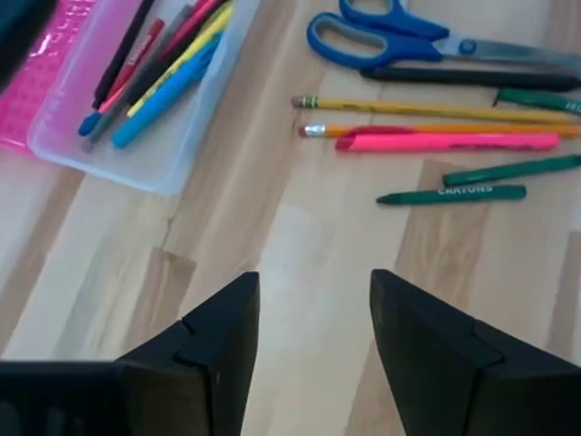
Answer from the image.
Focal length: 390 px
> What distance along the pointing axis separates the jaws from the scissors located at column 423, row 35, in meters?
About 0.211 meters.
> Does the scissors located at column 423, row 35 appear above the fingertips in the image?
Yes.
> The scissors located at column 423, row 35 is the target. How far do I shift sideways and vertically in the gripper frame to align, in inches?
The gripper should go 3.6 inches to the right and 3.4 inches up.
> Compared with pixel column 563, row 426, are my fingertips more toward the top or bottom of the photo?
The fingertips are closer to the top edge than pixel column 563, row 426.
